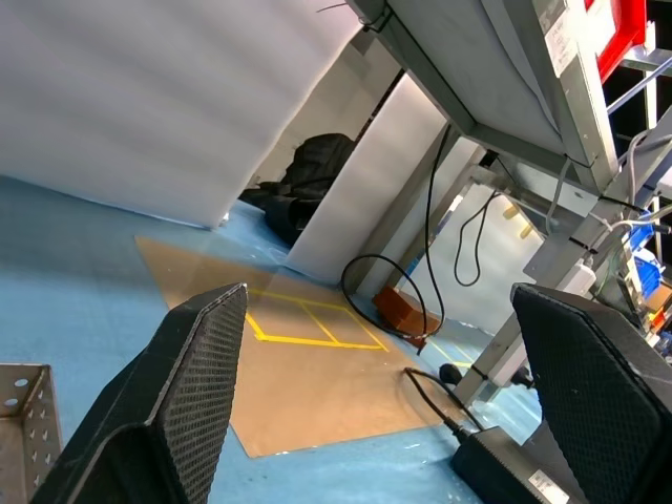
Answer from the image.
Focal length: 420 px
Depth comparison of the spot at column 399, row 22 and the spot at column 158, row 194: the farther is the spot at column 158, row 194.
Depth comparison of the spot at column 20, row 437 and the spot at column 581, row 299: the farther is the spot at column 20, row 437.
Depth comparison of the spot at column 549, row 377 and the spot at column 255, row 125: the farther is the spot at column 255, row 125.
